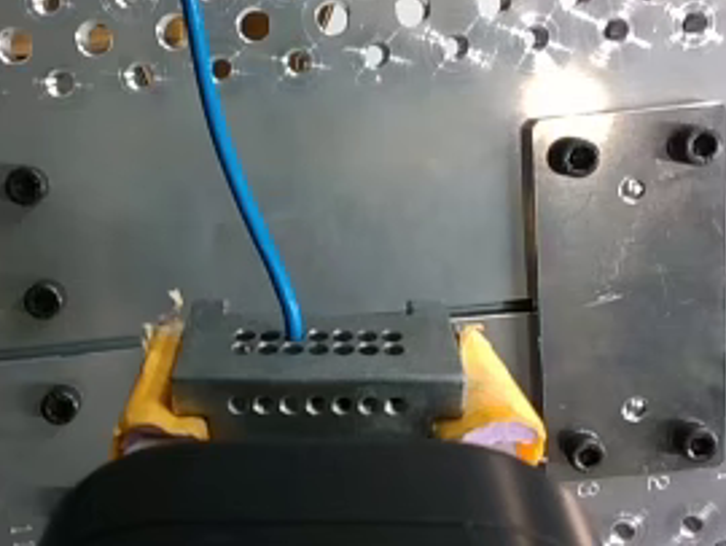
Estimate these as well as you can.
[request] Estimate the flat plate @ (627, 286)'s real width, not how big it looks in the image. In cm, please. Tell me briefly.
[reply] Just about 5.1 cm.
[request] what length is the flat plate @ (627, 286)
In cm, please. Answer in a sentence.
[reply] I make the flat plate @ (627, 286) about 10.0 cm.
[request] Let me know the depth of the clamped connector @ (315, 367). In cm, please. Tell me briefly.
[reply] Somewhere near 11.2 cm.
